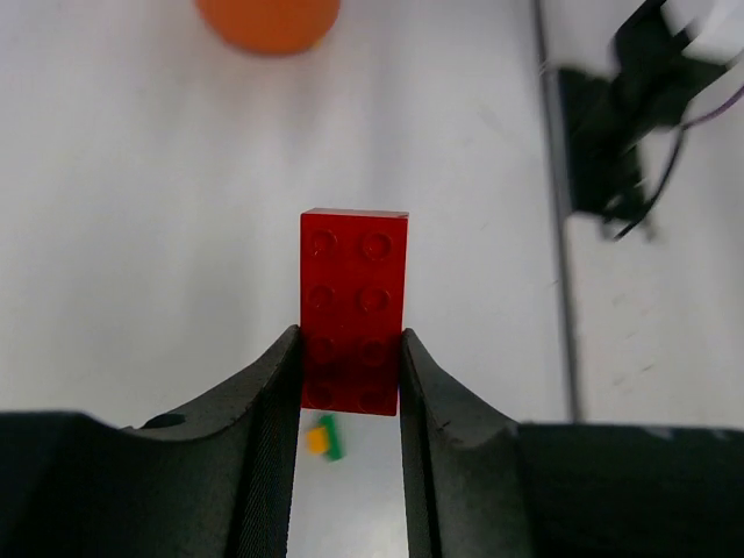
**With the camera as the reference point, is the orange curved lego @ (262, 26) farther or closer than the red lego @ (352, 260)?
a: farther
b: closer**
a

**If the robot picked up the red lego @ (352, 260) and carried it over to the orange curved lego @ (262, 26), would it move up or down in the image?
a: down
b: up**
b

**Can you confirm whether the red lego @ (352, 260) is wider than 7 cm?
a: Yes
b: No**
b

